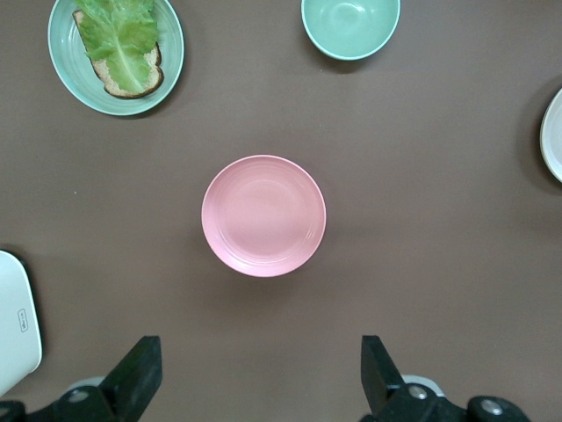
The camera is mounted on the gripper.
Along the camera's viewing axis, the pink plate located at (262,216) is 22.1 inches out.
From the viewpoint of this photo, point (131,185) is 21.9 inches away.
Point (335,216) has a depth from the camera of 22.2 inches.
